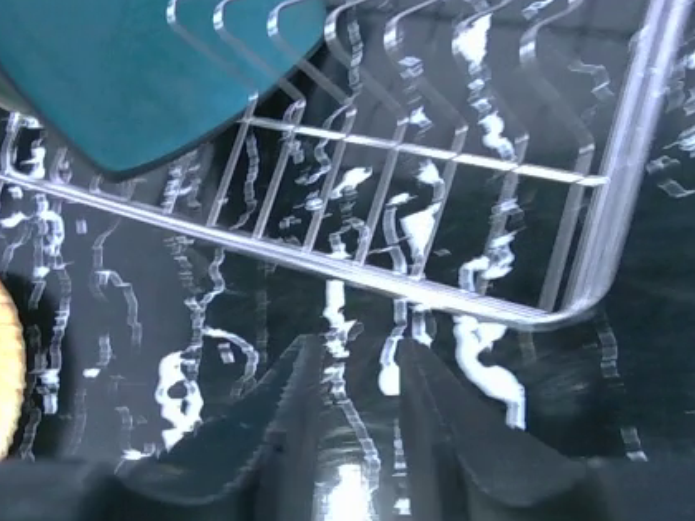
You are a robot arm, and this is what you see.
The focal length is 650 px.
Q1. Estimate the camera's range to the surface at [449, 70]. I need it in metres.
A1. About 0.35 metres.

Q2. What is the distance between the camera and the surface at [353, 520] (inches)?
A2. Roughly 12 inches.

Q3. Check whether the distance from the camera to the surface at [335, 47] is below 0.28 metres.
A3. No.

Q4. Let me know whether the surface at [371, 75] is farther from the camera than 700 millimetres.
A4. No.

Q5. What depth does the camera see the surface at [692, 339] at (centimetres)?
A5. Approximately 27 centimetres.

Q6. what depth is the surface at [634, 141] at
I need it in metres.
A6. It's about 0.30 metres away.

